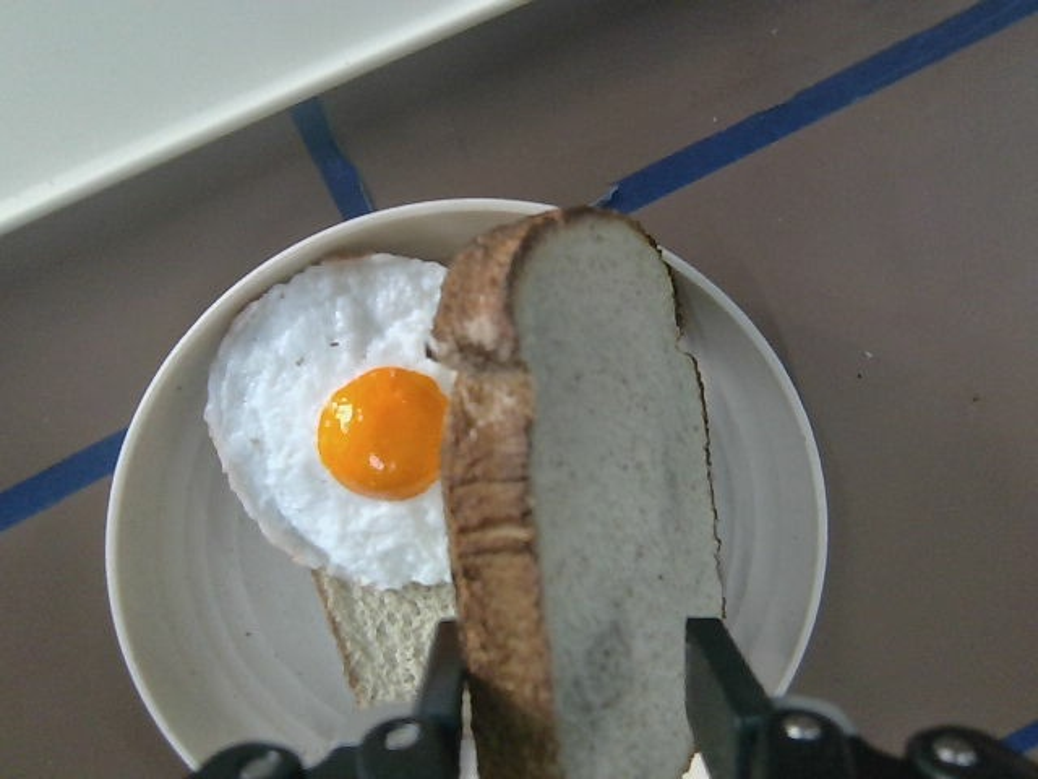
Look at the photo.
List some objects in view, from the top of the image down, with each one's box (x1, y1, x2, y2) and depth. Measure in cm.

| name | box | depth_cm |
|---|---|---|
| white plate | [107, 200, 826, 766] | 21.9 |
| fried egg | [204, 255, 454, 589] | 19.1 |

